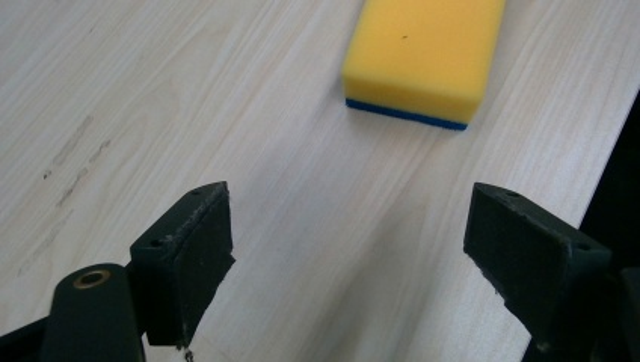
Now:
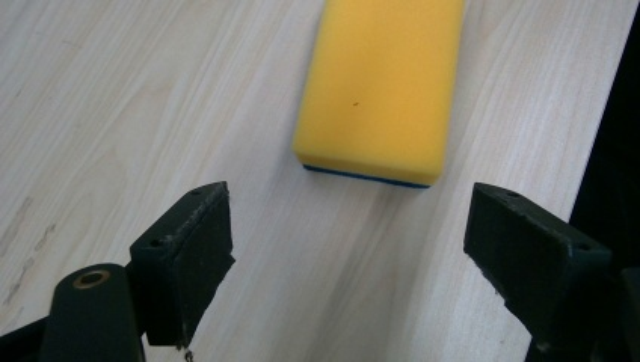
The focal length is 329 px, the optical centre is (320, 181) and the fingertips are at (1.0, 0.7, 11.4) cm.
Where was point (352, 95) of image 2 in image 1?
[402, 28]
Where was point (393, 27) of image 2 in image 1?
out of view
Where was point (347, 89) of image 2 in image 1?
[398, 24]
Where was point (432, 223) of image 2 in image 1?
[465, 163]
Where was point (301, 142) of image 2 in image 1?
[349, 67]
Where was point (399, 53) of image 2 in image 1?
out of view
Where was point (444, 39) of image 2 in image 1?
out of view
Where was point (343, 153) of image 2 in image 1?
[389, 77]
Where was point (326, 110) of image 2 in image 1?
[376, 41]
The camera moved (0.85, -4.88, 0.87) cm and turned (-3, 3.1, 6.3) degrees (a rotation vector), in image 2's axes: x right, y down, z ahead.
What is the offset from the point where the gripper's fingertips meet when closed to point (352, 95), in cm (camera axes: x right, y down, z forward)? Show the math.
Same point in image 1: (402, 28)
Lens distortion: small
Without the rotation = (402, 28) rotated by (3, -3.1, -6.3) degrees = (367, 1)
Parallax in y = 1 - 95 = -94 px
Pixels from centre = 1 - 181 = -180 px
Depth = (focal length * move down - pixels from centre * move ahead) / parallax = (329 * (-4.88) - (-180) * 0.87) / (-94) = (-1605.52 - (-156.6)) / (-94) = -1448.92 / (-94) = 15.4 cm
Right of the camera = (x - centre x) * depth / focal length = (352 - 320) * 15.4 / 329 = 1.5 cm
Down from the camera = (y - centre y) * depth / focal length = (95 - 181) * 15.4 / 329 = -4.0 cm
Offset = (right, down, depth) - fingertips = (1.5, -4.0, 15.4) - (1.0, 0.7, 11.4) = (0.5, -4.7, 4.0) cm
Would closing now pinch that exact spot? no
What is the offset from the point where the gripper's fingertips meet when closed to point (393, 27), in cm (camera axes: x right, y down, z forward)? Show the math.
Same point in image 1: out of view, so can't triangulate
Depth by eye ~ 15.8 cm
Right of the camera = (x - centre x) * depth / focal length = (393 - 320) * 15.8 / 329 = 3.5 cm
Down from the camera = (y - centre y) * depth / focal length = (27 - 181) * 15.8 / 329 = -7.4 cm
Offset = (right, down, depth) - fingertips = (3.5, -7.4, 15.8) - (1.0, 0.7, 11.4) = (2.5, -8.1, 4.4) cm
Would closing now pinch that exact spot? no
